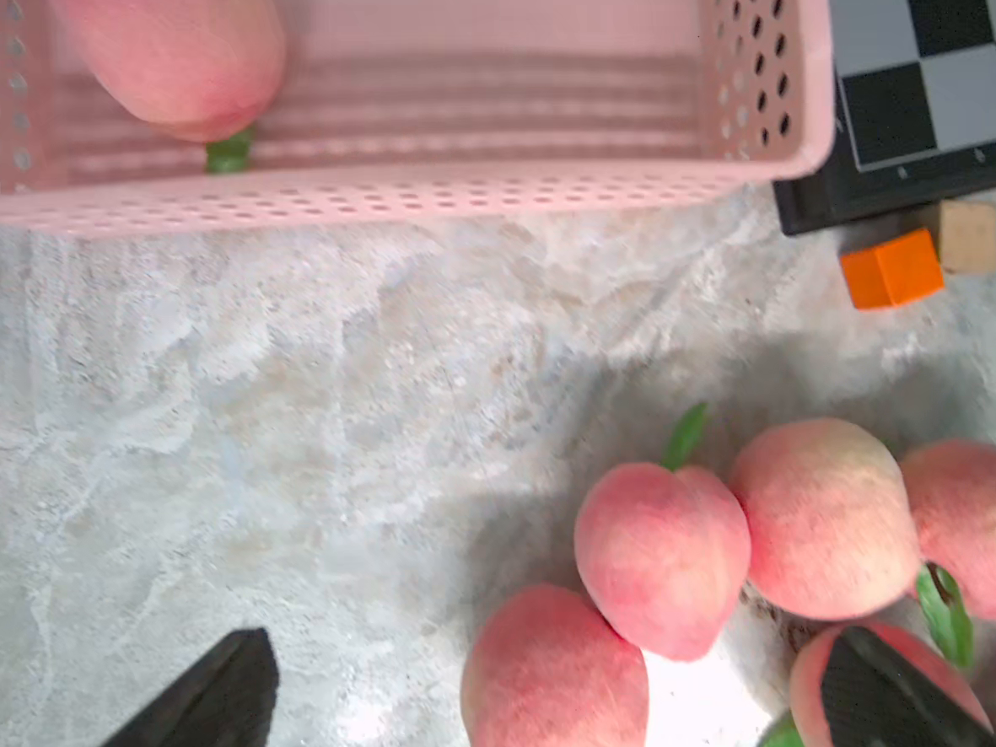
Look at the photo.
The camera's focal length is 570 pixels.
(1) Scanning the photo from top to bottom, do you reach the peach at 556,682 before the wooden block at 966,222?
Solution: no
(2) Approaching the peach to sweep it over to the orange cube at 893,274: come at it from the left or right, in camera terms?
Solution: left
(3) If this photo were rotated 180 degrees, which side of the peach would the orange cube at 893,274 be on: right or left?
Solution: left
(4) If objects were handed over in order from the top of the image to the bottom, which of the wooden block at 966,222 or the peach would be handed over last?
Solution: the peach
